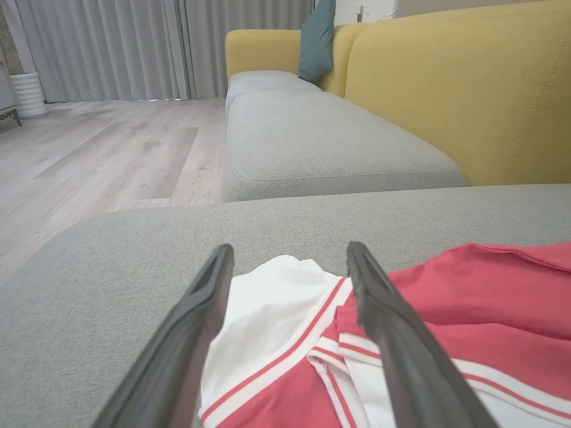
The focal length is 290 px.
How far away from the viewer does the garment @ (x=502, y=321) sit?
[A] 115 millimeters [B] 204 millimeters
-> [B]
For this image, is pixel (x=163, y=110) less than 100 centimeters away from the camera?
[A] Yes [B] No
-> [B]
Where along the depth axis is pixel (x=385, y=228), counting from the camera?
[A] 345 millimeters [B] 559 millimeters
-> [A]
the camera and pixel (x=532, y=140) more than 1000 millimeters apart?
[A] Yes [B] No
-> [B]
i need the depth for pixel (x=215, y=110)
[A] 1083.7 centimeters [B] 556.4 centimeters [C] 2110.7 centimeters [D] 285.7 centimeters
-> [D]
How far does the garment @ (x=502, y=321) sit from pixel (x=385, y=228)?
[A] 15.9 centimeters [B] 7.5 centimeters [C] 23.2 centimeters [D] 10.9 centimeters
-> [A]
